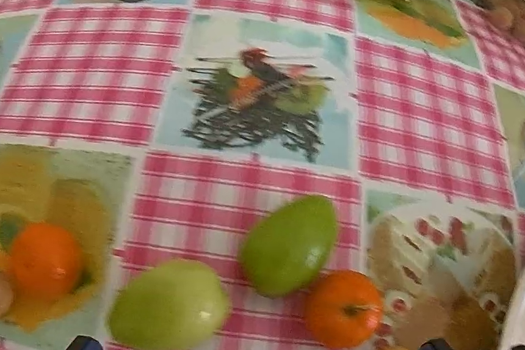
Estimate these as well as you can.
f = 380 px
Q1. What is the distance between the camera and the green mango seen at column 286, row 250?
Options: 8 centimetres | 31 centimetres | 16 centimetres
A1. 16 centimetres

Q2. What's your best estimate of how long the green mango seen at column 286, row 250 is? No need to be exact.
A2. 5 centimetres

Q3. What's the green apple seen at column 177, row 302's width?
Options: 4 centimetres | 2 centimetres
A3. 4 centimetres

Q4. I want to know how far the green apple seen at column 177, row 302 is from the camera.
Options: 53 centimetres | 15 centimetres | 28 centimetres
A4. 15 centimetres

Q5. Do you know how wide the green mango seen at column 286, row 250 is?
Options: 2 centimetres | 8 centimetres | 4 centimetres
A5. 4 centimetres

